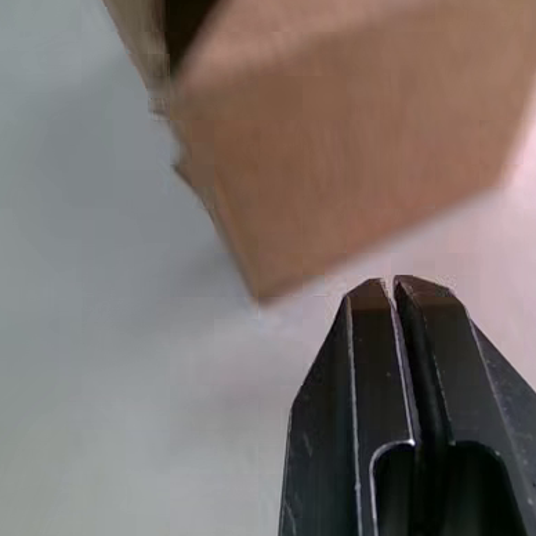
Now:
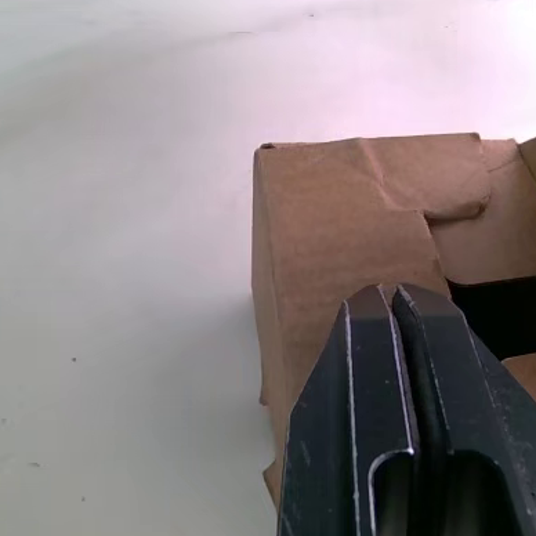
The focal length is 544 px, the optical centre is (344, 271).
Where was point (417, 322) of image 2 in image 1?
on the gripper
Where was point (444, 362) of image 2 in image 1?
on the gripper
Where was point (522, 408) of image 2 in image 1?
on the gripper
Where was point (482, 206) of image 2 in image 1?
out of view
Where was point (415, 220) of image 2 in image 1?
out of view
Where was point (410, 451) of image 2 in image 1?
on the gripper
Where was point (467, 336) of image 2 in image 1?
on the gripper
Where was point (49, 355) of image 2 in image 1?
out of view
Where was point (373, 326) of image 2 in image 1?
on the gripper
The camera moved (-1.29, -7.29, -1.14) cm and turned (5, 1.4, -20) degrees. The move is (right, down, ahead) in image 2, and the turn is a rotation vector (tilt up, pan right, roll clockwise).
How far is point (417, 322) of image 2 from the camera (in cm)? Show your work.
In image 1: it moves with the camera, so can't triangulate
Depth: about 7.7 cm
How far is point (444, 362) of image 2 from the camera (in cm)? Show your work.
In image 1: it moves with the camera, so can't triangulate
Depth: about 6.8 cm
